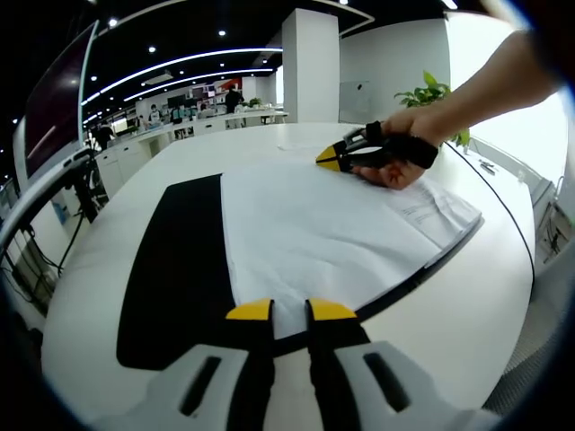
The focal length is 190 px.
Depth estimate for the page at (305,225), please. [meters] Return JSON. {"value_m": 0.193}
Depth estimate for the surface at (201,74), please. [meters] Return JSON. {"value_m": 4.568}
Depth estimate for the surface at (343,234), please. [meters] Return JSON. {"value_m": 0.176}
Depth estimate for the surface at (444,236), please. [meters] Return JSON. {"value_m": 0.155}
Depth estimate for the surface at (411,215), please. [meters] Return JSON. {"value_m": 0.192}
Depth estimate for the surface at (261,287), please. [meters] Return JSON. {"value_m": 0.134}
